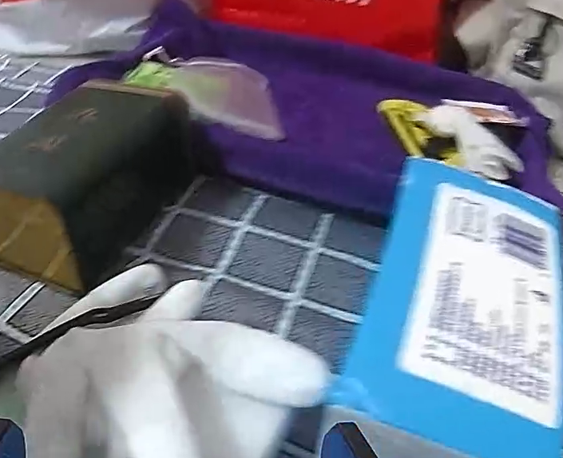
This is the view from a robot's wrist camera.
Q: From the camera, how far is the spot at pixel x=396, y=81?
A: 434 millimetres
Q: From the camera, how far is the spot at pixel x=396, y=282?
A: 183 millimetres
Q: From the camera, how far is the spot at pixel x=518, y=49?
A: 395 millimetres
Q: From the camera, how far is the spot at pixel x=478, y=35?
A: 418 millimetres
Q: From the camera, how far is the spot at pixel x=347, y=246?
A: 279 millimetres
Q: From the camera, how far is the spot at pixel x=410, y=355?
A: 157 millimetres
